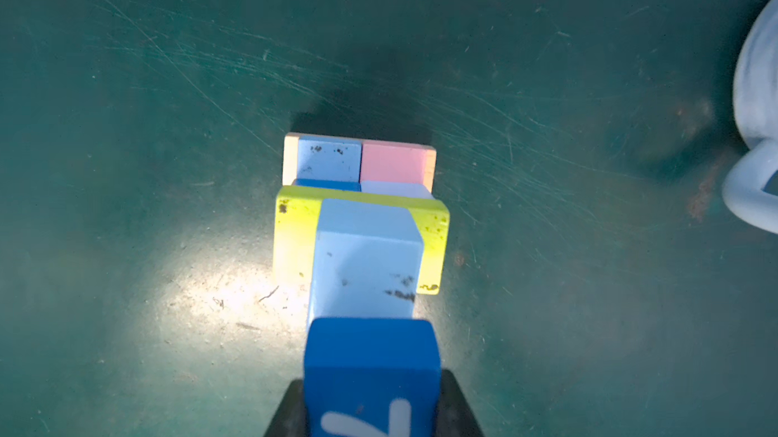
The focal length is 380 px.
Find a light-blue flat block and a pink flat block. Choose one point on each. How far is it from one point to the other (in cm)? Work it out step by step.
Light-blue flat block: pixel (328, 160), depth ≈ 17.0 cm
Pink flat block: pixel (396, 162), depth ≈ 17.1 cm
Gap in the image plane ≈ 3.1 cm
Depth gap = 17.1 - 17.0 = 0.1 cm
Distance = √(gap in the image plane² + depth gap²) = √(3.1² + 0.1²) = 3.1 cm
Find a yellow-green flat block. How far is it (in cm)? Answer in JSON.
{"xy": [293, 239], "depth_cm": 13.0}
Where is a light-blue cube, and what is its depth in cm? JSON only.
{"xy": [364, 269], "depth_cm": 10.1}
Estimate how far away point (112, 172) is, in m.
0.199
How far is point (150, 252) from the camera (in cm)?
21.0
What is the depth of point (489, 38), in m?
0.188
